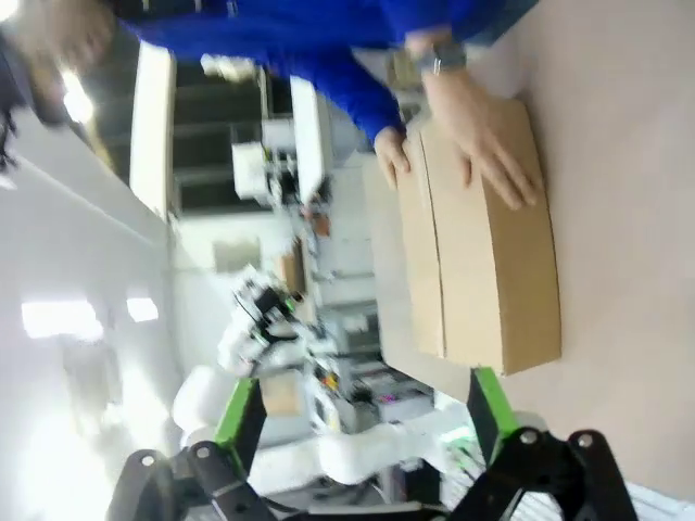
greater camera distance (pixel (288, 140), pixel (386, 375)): pixel (288, 140)
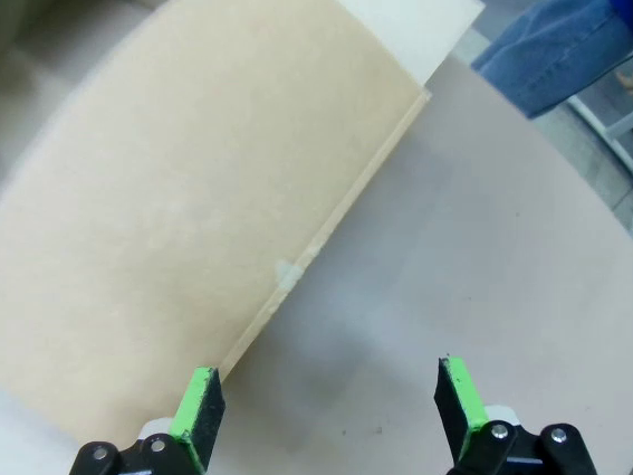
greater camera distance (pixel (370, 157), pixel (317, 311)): pixel (317, 311)
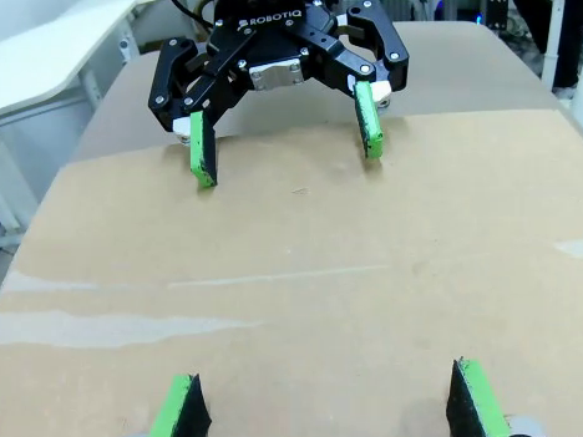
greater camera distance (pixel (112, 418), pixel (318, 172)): pixel (318, 172)
